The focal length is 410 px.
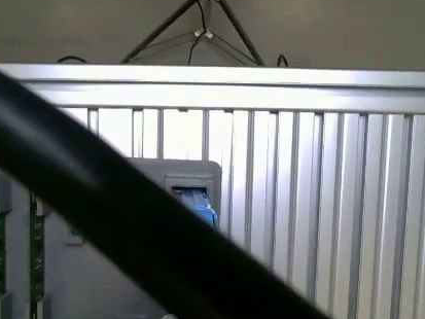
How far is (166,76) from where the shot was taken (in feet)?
1.181

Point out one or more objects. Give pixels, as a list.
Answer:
- thick black cable (62, 182)
- grey holder (114, 276)

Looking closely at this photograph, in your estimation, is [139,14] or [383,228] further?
[139,14]

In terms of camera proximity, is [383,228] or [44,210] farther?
[383,228]

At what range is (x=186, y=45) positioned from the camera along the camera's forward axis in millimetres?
1106

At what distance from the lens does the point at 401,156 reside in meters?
0.379

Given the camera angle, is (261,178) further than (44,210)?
Yes

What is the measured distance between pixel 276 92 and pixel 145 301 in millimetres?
221

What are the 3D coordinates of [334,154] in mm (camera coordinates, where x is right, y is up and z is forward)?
(109, 4, 372)

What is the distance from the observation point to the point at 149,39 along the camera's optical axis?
3.449 feet

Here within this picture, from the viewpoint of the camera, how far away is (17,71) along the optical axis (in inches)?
13.72

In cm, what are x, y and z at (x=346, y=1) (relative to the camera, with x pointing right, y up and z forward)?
(38.6, 45.7, 123.1)

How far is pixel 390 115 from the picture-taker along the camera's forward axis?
14.81 inches

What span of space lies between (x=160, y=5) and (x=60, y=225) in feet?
3.194

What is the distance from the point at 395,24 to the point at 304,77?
103.2 cm

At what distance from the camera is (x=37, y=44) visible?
1.154 metres

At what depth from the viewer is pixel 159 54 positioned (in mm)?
1104

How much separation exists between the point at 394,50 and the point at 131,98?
1.098 metres
